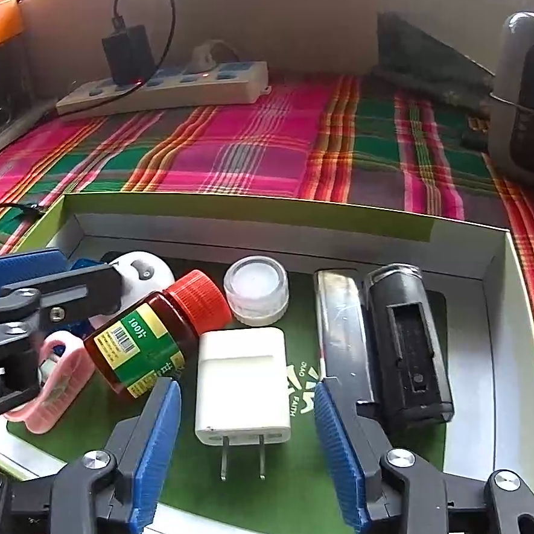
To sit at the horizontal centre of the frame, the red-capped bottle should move right.
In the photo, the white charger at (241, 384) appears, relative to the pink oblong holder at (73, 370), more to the right.
